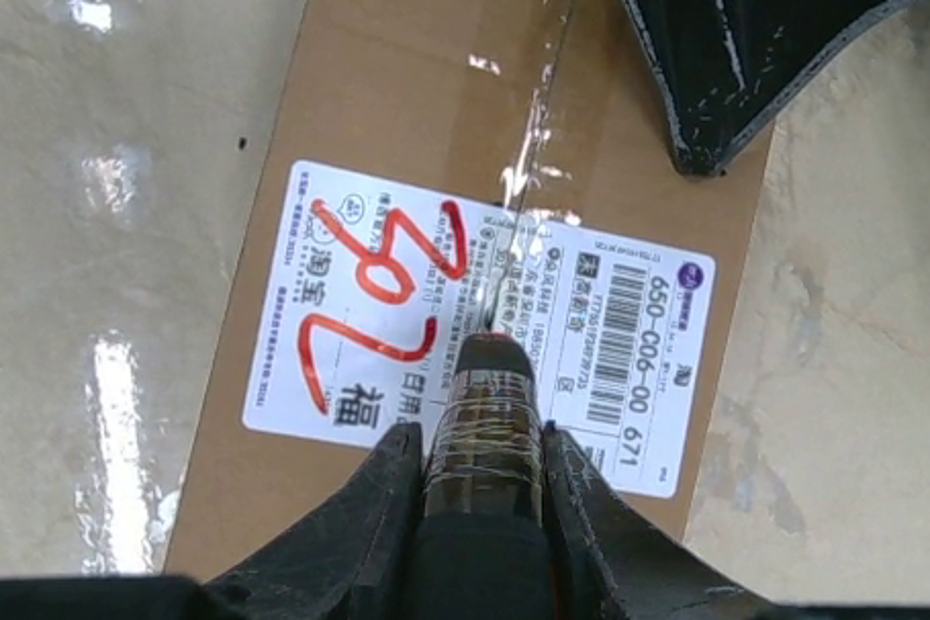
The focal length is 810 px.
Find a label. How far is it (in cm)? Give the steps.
Location: (381, 269)
Opposite edges: (266, 293), (695, 375)
Span in the image = sqrt((695 - 266)^2 + (375 - 293)^2) = 437 px
Physical span ≈ 12.8 cm
Depth = focal length * physical span / span in the image = 810 * 12.8 / 437 = 23.7 cm
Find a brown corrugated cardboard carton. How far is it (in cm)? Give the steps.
Location: (467, 68)
Opposite edges: (250, 223), (726, 335)
Span in the image = sqrt((726 - 250)^2 + (335 - 223)^2) = 489 px
Physical span ≈ 14.3 cm
Depth = focal length * physical span / span in the image = 810 * 14.3 / 489 = 23.7 cm
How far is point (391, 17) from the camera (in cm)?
22.4
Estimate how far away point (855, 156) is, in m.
0.363
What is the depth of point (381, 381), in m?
0.227
